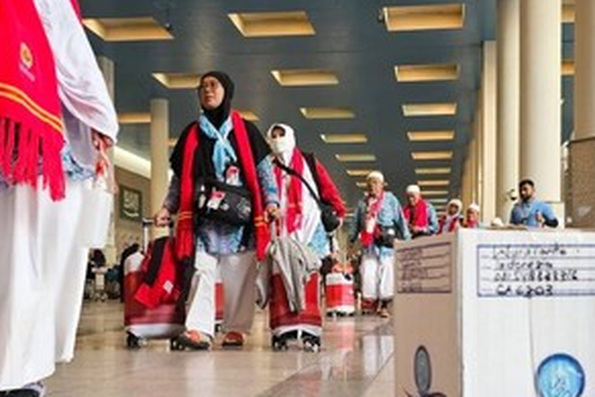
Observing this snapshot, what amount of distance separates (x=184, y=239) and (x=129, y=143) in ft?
125

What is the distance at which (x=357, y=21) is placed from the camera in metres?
23.6

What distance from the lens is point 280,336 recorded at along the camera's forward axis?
24.8 feet

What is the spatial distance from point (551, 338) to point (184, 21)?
894 inches

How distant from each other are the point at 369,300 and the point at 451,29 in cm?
1100

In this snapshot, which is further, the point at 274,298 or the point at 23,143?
the point at 274,298

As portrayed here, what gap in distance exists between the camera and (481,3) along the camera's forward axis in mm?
21976

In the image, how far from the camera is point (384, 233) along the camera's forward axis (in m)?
14.4

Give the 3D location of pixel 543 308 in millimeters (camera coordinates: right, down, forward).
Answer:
(343, 154, 1349)

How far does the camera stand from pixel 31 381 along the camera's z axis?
3897 mm

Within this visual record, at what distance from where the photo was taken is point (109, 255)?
36.3 m

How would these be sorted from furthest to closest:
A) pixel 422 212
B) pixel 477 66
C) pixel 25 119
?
pixel 477 66 > pixel 422 212 > pixel 25 119

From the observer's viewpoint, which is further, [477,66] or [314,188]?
[477,66]

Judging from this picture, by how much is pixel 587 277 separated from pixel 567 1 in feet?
75.7

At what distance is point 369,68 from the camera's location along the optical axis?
28.6m

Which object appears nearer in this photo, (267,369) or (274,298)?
(267,369)

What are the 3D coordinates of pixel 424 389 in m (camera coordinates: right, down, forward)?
(0.19, 0.29, 1.47)

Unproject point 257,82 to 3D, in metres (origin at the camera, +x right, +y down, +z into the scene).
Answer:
(-1.21, -3.53, 29.87)

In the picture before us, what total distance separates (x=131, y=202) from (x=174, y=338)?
41.2m

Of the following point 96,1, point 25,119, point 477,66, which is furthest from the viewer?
point 477,66

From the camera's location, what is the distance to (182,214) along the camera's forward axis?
24.2 feet

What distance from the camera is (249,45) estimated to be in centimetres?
2580

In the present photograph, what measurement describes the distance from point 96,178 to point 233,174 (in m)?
3.15
